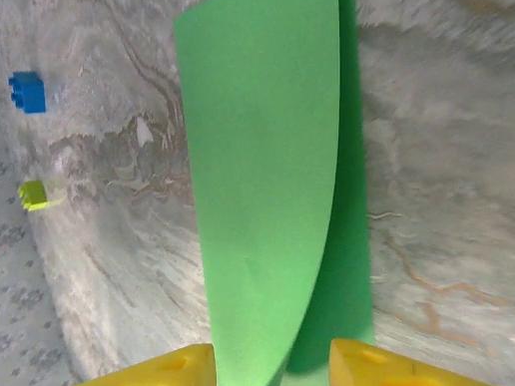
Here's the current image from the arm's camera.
wrist-cam fingertip alignment to the green paper at x=265, y=52: Left 0 cm and up 6 cm.
end effector to the green paper at x=265, y=52 axial: 9 cm.
